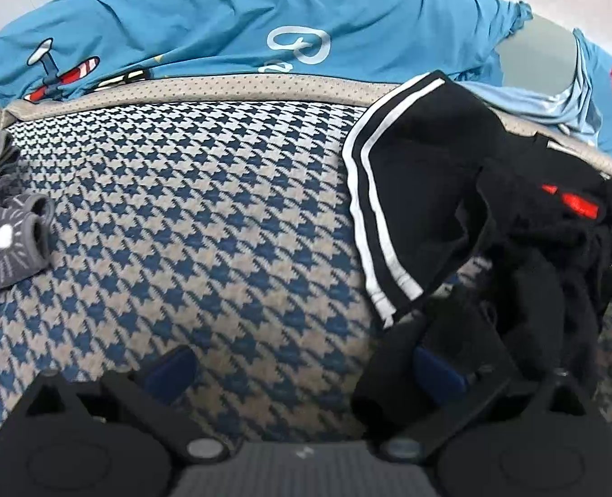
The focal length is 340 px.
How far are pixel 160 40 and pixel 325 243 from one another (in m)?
0.337

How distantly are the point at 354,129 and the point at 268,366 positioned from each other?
189mm

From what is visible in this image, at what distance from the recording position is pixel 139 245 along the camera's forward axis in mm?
211

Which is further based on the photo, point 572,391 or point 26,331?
point 26,331

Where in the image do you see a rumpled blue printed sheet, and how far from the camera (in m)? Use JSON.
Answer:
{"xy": [215, 18], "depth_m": 0.315}

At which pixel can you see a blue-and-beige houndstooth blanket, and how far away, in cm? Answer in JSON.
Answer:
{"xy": [215, 212], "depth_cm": 23.3}

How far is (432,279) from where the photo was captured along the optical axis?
0.164 meters

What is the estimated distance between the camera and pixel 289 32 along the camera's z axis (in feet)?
1.081

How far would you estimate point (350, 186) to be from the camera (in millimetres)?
235

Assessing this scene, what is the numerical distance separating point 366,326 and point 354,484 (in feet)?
0.456

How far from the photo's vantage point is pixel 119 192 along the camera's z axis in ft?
0.800

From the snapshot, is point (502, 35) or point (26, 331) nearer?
point (26, 331)

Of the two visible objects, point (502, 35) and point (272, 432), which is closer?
point (272, 432)

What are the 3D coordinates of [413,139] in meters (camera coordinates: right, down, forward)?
(0.085, -0.088, 0.250)

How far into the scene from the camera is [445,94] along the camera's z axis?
24.6 cm

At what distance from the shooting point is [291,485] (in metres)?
0.047

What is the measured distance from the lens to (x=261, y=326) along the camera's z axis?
18.0 centimetres

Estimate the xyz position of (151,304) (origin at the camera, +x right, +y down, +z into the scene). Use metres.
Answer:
(-0.092, 0.032, 0.184)

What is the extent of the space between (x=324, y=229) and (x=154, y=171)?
0.507 ft
